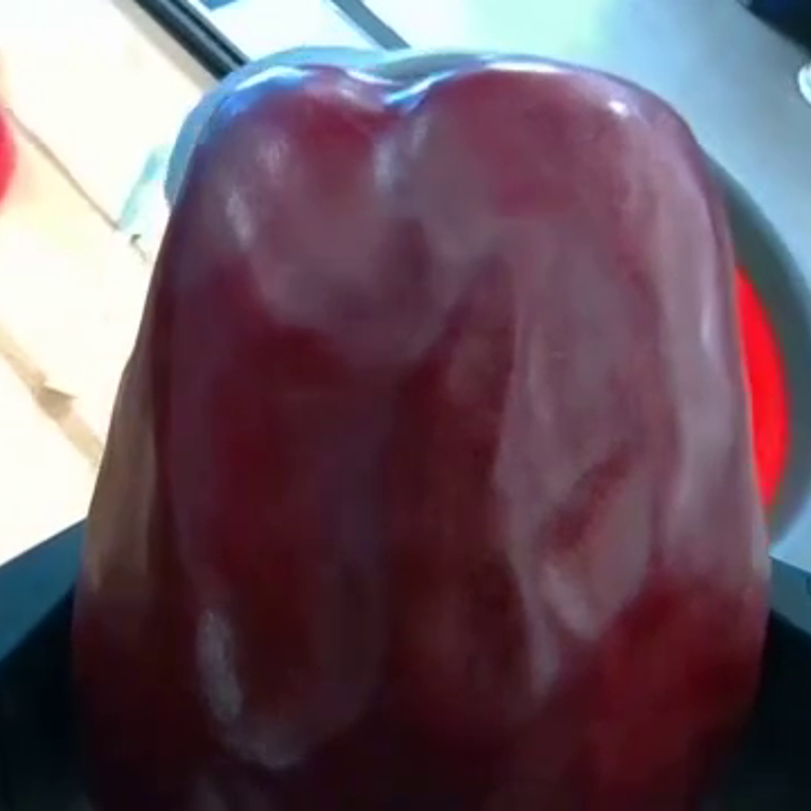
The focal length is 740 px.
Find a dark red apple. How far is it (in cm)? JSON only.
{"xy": [422, 406], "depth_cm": 6.0}
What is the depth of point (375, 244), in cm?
6.3
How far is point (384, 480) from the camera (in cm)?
6.0
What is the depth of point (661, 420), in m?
0.063
